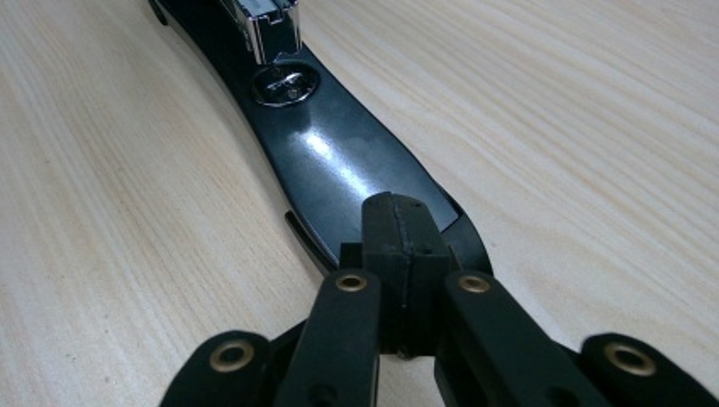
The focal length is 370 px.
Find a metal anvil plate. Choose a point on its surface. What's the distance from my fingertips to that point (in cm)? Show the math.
Where the fingertips would meet: at (388, 224), depth ~ 11.2 cm
Metal anvil plate: at (289, 83), depth ~ 14.6 cm
Ahead = object depth - fingertip depth = 14.6 - 11.2 = 3.4 cm
Right of the fingertips ~ -3.6 cm
Down from the fingertips ~ -5.4 cm
Total distance = sqrt(ahead**2 + right**2 + down**2) = sqrt(3.4**2 + (-3.6)**2 + (-5.4)**2) = 7.3 cm
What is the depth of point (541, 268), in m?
0.127
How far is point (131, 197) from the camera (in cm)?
13.6
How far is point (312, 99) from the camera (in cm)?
14.3
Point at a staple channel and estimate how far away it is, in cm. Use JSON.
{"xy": [263, 26], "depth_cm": 12.1}
